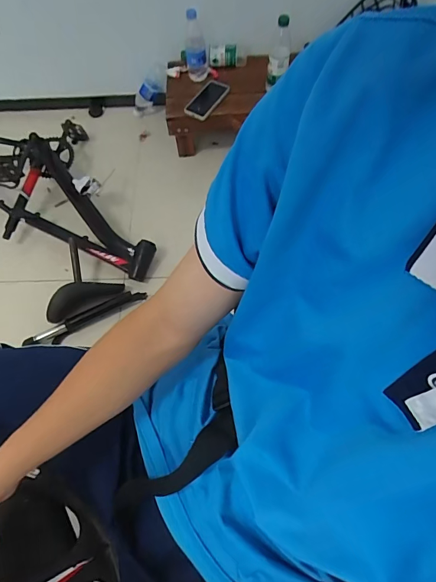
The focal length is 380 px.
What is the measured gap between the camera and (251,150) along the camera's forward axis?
10.53 inches

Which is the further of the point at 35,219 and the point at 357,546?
the point at 35,219

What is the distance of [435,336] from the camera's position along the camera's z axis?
0.722 ft

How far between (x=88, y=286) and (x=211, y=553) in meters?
0.824

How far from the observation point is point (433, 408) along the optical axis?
22.9cm

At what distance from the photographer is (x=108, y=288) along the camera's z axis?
1090 millimetres

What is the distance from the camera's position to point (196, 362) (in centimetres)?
44.8

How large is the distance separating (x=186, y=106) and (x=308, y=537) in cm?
125.5

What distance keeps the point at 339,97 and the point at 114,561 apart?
56.0cm

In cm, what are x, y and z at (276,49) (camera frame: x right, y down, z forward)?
(18.2, -74.6, 119.1)

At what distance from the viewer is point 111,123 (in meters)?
1.470

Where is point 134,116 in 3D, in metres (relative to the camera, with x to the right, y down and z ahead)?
(-0.321, -0.672, 1.485)

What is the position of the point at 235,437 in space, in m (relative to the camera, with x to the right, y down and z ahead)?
(0.016, 0.136, 0.358)

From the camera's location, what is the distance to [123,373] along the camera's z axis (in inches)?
15.68

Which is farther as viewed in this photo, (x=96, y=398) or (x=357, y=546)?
(x=96, y=398)

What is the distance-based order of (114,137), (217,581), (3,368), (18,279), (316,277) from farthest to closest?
(114,137)
(18,279)
(3,368)
(217,581)
(316,277)

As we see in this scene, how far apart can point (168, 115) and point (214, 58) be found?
0.281 m

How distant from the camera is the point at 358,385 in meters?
0.267

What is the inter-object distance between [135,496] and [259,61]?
4.556 feet

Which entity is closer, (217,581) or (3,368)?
(217,581)

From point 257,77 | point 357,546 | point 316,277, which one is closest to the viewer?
point 316,277

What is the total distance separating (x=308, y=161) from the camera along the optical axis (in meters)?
0.230

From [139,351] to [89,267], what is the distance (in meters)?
0.864
